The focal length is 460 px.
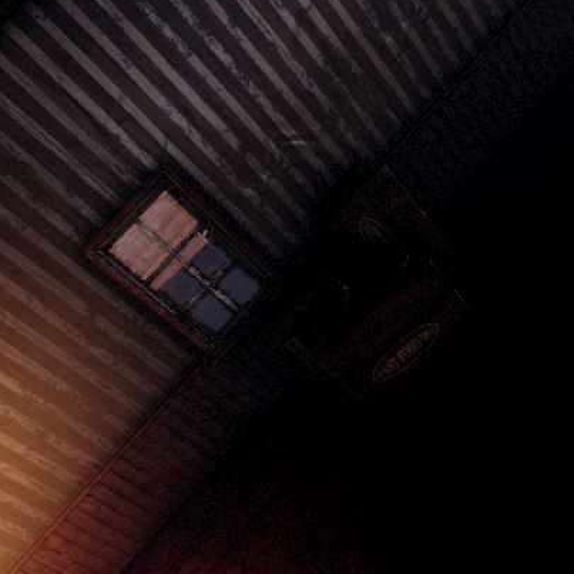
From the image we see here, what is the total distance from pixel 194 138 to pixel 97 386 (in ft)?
7.87

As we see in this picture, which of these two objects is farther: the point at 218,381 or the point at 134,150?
the point at 218,381

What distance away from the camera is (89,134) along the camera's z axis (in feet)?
12.8

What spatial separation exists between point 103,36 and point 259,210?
1838 mm

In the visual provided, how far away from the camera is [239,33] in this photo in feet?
13.6

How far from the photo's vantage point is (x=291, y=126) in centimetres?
438

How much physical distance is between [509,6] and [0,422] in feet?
20.8

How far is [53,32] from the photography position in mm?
3734

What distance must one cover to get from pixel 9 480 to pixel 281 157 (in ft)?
12.7

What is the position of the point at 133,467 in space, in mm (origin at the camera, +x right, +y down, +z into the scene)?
(-1491, 1764, 4313)

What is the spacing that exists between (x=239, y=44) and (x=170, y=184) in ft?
4.44

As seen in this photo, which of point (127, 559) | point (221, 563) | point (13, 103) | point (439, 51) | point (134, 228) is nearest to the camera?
point (221, 563)

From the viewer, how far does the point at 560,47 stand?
5.11 metres

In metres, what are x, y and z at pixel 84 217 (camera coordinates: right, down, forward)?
(-1.71, -0.58, 3.96)

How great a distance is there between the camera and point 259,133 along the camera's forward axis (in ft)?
14.1

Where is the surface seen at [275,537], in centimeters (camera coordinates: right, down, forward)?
(-8, 182, 316)

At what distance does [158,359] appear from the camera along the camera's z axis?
14.1ft

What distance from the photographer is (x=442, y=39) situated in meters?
4.72

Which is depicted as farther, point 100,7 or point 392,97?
point 392,97

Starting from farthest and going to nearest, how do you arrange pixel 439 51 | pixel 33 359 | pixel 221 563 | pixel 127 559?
pixel 439 51, pixel 127 559, pixel 33 359, pixel 221 563

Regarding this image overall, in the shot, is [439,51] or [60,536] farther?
[439,51]

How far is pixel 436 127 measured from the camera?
189 inches

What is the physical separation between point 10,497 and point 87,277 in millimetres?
2152
